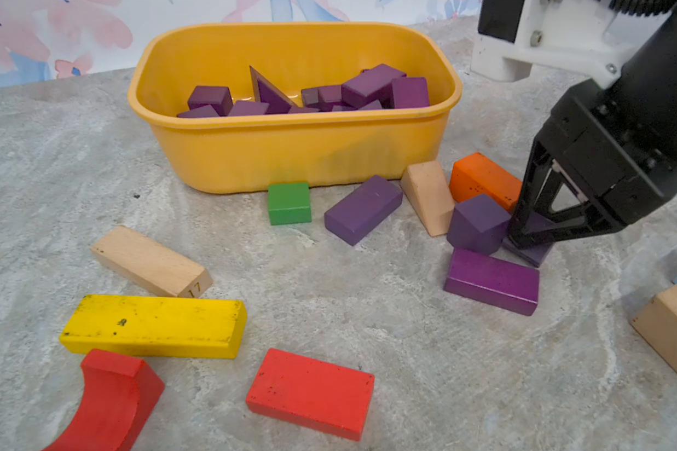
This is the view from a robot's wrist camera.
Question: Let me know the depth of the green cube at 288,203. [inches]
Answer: 10.7 inches

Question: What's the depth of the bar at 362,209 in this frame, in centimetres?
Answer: 27.3 centimetres

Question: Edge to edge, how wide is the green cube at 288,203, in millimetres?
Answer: 30 millimetres

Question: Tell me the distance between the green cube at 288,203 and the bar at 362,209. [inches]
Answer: 2.1 inches

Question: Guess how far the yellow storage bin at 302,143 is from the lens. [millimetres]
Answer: 264 millimetres

